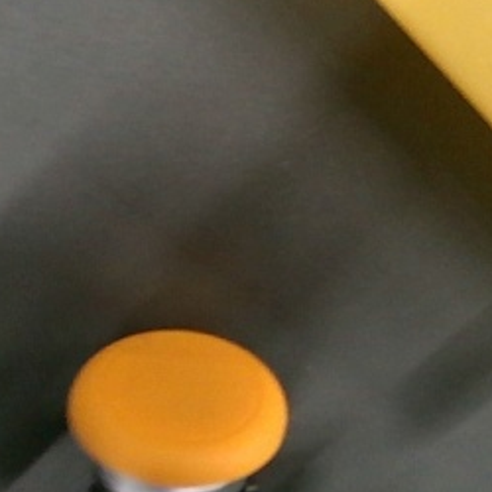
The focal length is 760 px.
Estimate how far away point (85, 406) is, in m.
0.139
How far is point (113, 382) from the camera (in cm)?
14.1
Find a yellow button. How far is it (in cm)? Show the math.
Position in the image: (170, 408)
Opposite edges: (69, 409), (286, 409)
Apparent size = 286 - 69 = 217 px
Real size ~ 4.0 cm
Depth = focal length * real size / apparent size = 760 * 4.0 / 217 = 14.0 cm
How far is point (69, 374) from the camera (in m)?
0.155
